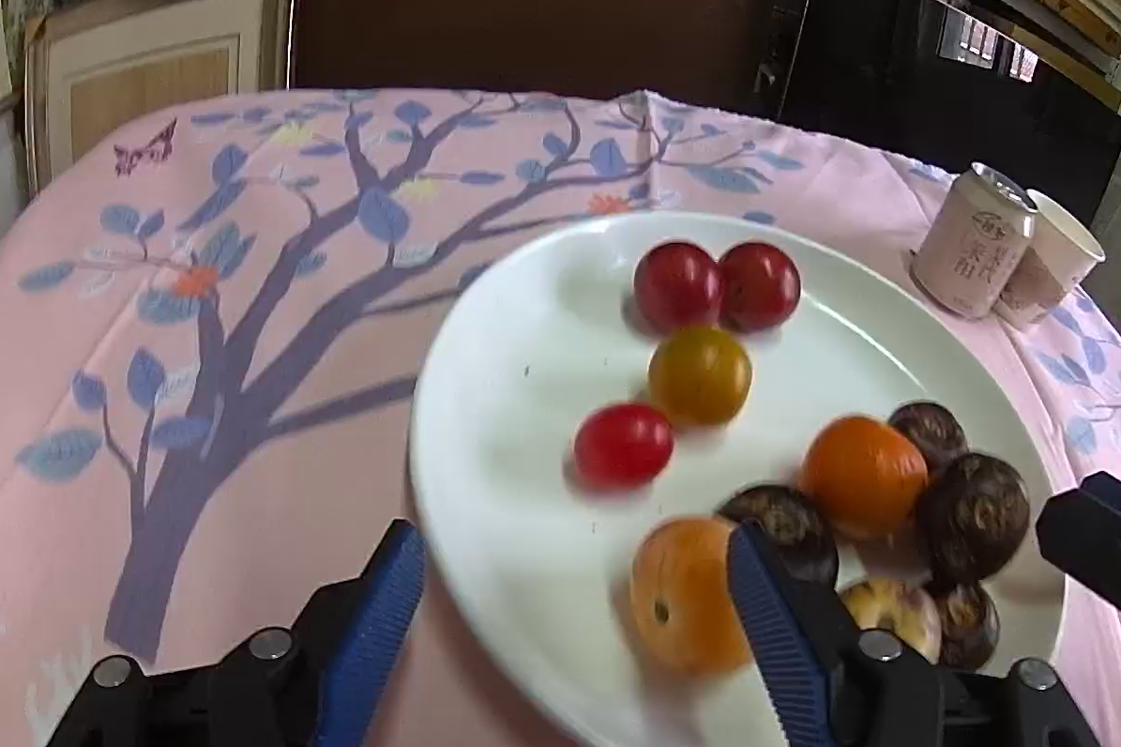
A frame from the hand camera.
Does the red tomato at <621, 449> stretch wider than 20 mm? yes
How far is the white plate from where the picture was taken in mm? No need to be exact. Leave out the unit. 227
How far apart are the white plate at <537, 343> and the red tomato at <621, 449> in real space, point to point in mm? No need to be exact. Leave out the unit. 68
